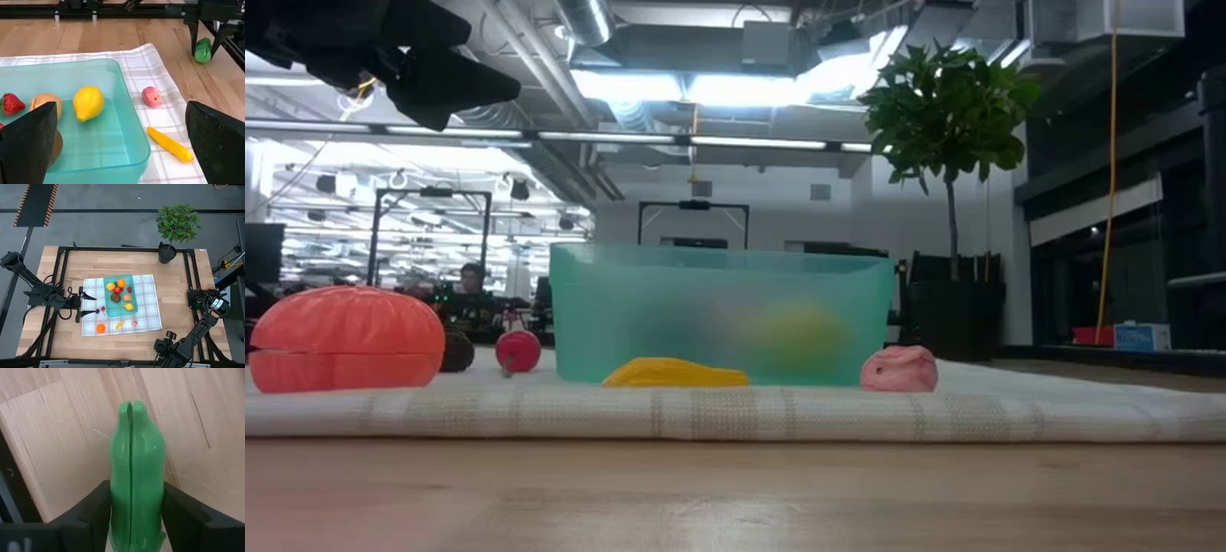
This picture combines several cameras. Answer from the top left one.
In gripper terms, how much left/right and up/down until the tool tip points at the tupperware @ (x=87, y=149)? Give it in millimeters. No need to be exact.
Left: 23 mm / down: 140 mm
The tupperware @ (x=87, y=149): still ahead of the fingertips after they advance 220 mm in the direction they face? Yes or no?
No
